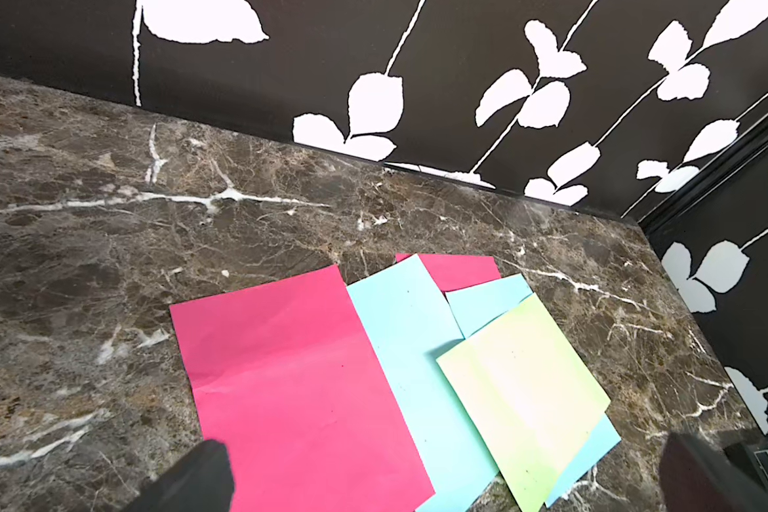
**Question:** How far is the light green paper at pixel (532,398) from the end of the gripper fingers?
**Answer:** 0.418m

**Question:** How far is the large pale blue paper sheet at pixel (401,305) from the end of the gripper fingers?
**Answer:** 0.371m

